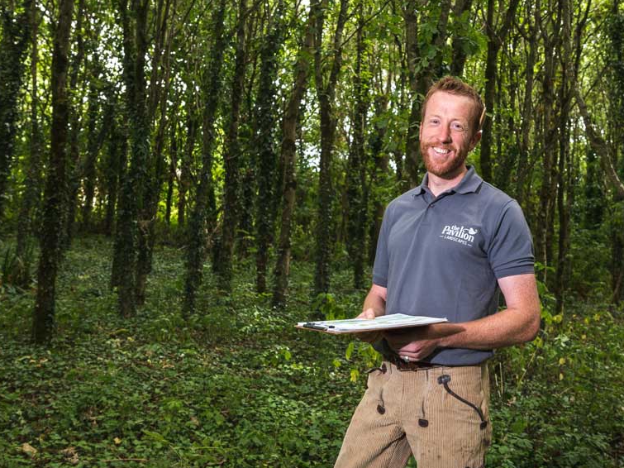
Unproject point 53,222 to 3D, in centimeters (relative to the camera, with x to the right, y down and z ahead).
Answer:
(-350, -17, 828)

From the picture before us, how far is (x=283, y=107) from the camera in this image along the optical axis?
924 inches

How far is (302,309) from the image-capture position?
1327cm

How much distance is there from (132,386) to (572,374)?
5.65 meters

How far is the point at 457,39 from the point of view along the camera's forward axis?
21.3 feet

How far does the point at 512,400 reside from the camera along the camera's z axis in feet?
23.8

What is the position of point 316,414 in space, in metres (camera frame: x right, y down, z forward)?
(0.05, 1.90, 6.41)

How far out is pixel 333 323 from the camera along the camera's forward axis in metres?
1.99

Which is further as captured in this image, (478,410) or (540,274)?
(540,274)

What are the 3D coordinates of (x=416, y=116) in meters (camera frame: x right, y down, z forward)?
(1.19, -1.34, 6.78)

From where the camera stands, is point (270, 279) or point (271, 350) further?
point (270, 279)

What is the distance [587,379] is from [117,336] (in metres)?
6.91

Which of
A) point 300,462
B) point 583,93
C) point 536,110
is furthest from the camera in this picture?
point 583,93

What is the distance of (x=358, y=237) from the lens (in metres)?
18.6

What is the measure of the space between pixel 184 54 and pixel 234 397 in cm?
1350

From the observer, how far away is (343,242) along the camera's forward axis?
27515mm

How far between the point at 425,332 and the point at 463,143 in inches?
34.1

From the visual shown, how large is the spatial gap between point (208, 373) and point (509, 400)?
3.77 m

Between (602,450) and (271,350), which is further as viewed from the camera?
(271,350)

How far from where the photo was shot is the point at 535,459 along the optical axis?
5.54 m

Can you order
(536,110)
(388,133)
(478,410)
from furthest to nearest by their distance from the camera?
1. (536,110)
2. (388,133)
3. (478,410)

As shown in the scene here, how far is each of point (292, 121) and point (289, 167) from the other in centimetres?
101

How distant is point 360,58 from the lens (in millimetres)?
17259
